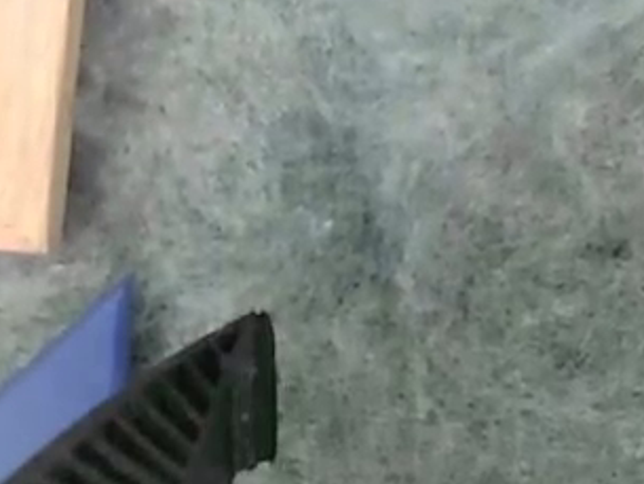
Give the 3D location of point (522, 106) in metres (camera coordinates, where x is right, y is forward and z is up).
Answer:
(0.028, 0.135, 0.019)

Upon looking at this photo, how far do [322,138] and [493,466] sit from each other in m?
0.05

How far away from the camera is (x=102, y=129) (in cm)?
13.2

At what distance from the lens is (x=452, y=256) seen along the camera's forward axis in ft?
0.45

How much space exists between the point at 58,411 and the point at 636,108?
0.09m

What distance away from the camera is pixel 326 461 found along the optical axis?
138mm

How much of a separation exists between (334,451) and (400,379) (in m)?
0.01

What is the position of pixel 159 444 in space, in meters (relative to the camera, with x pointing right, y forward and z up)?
(-0.018, 0.105, -0.022)

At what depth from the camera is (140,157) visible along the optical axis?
132 mm

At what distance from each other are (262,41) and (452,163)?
32 mm

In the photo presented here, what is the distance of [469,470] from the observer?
0.460 feet

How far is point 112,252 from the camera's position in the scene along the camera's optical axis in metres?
0.13

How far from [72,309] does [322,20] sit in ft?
0.17

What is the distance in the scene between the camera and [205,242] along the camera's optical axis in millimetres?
134

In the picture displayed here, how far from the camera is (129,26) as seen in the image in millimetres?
131

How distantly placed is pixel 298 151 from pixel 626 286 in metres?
0.05

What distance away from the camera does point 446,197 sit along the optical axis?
136 millimetres

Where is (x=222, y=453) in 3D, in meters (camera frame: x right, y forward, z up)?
(-0.011, 0.109, -0.023)
